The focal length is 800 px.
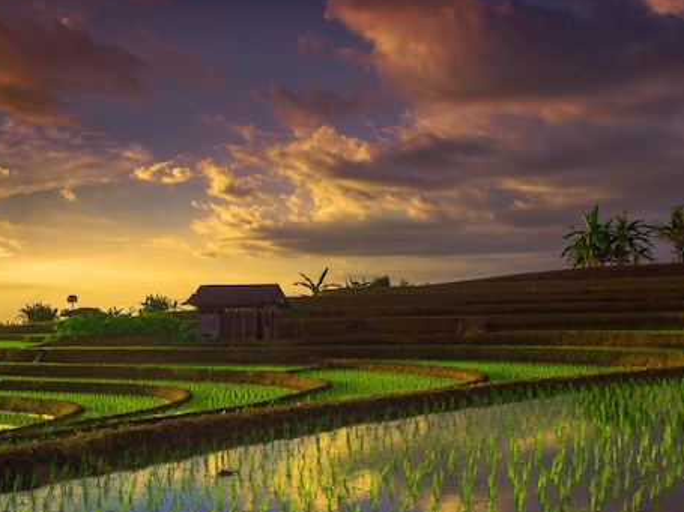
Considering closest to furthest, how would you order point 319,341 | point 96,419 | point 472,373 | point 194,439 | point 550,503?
1. point 550,503
2. point 194,439
3. point 96,419
4. point 472,373
5. point 319,341

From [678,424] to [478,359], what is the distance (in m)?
12.4

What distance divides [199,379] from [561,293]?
19.3 meters

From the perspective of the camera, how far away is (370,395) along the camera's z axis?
536 inches

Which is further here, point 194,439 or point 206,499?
point 194,439

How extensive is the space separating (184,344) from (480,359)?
39.8 feet

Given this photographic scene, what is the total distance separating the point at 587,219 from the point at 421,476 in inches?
1825

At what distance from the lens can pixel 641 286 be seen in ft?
114

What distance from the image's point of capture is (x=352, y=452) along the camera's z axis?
30.1ft

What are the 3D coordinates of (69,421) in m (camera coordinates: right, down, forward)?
(-4.46, 2.71, 13.41)

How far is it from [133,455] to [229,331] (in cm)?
2232

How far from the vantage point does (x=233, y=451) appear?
378 inches

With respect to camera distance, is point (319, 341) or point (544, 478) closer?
point (544, 478)

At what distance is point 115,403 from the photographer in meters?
16.0

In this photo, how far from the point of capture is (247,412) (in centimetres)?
1121

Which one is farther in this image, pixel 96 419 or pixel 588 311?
pixel 588 311

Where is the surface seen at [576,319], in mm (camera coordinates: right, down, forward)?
(8247, 2227, 27777)

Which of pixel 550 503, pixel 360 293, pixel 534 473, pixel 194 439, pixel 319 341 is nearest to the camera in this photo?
pixel 550 503

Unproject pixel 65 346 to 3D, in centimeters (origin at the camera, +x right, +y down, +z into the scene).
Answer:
(-1042, 340, 3081)

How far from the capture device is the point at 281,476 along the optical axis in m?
7.96

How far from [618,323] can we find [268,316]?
13.3 metres

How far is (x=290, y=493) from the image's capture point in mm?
7194

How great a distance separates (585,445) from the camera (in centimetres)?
884
